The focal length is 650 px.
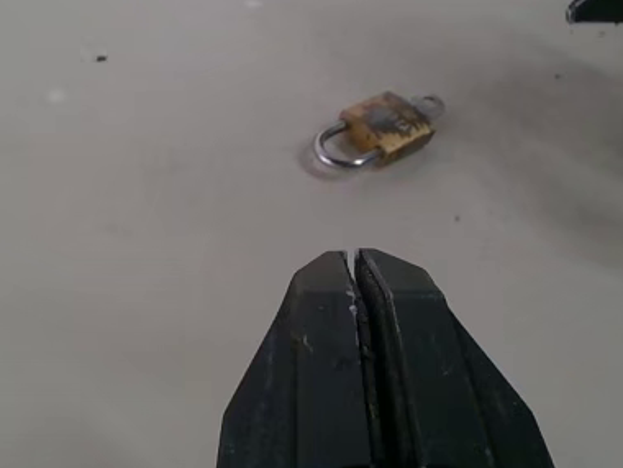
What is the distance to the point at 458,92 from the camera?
24.1cm

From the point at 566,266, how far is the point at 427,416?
0.147 meters

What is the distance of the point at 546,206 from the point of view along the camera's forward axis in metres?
0.211

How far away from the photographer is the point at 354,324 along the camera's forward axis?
2.95 inches

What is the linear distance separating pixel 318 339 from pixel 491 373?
0.019 m

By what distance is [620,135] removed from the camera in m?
0.241

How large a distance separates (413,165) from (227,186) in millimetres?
63

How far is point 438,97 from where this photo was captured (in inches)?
9.33

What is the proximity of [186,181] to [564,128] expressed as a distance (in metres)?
0.141

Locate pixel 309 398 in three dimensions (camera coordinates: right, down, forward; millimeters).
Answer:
(0, 17, 65)

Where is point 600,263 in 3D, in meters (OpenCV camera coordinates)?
(0.088, 0.009, 0.198)

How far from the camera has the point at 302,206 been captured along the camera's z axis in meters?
0.193

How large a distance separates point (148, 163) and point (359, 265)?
0.119 metres

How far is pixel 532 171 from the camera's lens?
0.724 feet

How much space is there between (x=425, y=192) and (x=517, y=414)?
0.144 m

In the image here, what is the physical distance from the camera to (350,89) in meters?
0.231

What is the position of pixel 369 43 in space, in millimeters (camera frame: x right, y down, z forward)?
(23, -74, 251)

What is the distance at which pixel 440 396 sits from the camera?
0.066 meters
